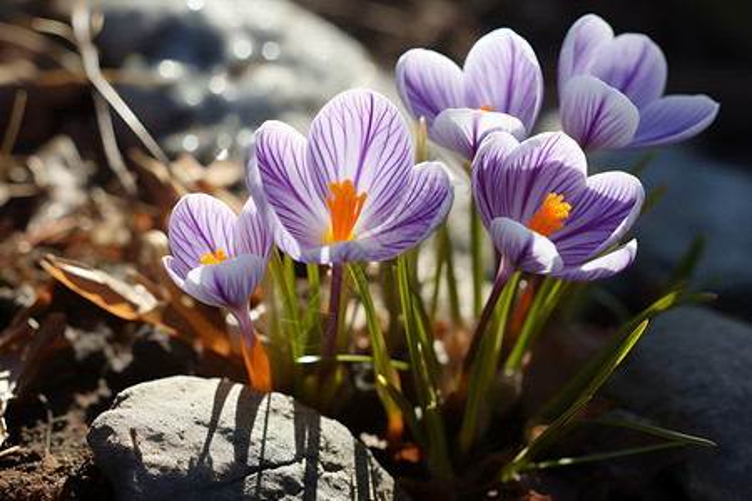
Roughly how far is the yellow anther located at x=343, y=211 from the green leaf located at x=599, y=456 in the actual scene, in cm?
9.4cm.
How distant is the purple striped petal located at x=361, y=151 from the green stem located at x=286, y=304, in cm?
4.6cm.
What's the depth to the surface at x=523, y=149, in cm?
26.0cm.
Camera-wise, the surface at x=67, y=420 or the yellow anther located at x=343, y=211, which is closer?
The yellow anther located at x=343, y=211.
